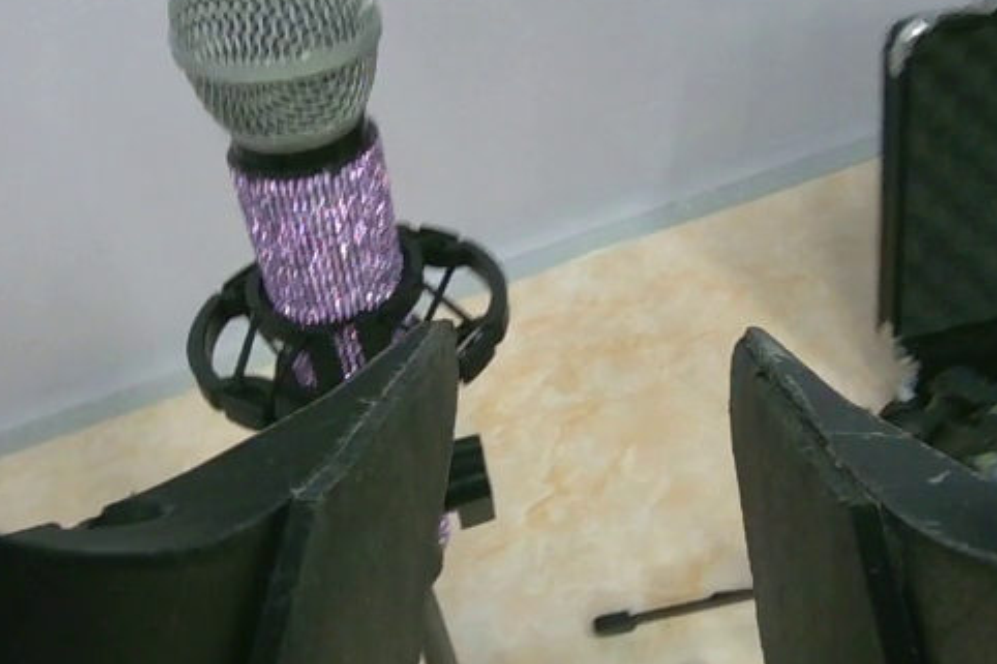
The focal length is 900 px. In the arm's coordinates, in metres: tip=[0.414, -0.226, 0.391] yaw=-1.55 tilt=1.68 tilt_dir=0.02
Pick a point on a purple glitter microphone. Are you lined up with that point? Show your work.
Purple glitter microphone: pixel (276, 17)
Going straight down, the gripper lands: below the picture
Offset right in the picture ≈ -0.070 m
Offset up in the picture ≈ 0.085 m
Picture right, in the arm's axes = (cos(yaw), sin(yaw)) = (cos(-1.55), sin(-1.55)) = (0.021, -1.000)
Picture up, in the arm's axes = (-sin(yaw), cos(yaw)) = (1.000, 0.021)
Move = offset right * picture right + offset up * picture up = -0.070 * (0.021, -1.000) + 0.085 * (1.000, 0.021) = (0.084, 0.072) m
Goal = tip + move = (0.414, -0.226) + (0.084, 0.072) = (0.498, -0.154) m
Length of the move = sqrt(0.084^2 + 0.072^2) = 0.111 m
Lined up (within 0.02 m)? 0.111 >= 0.02, so no
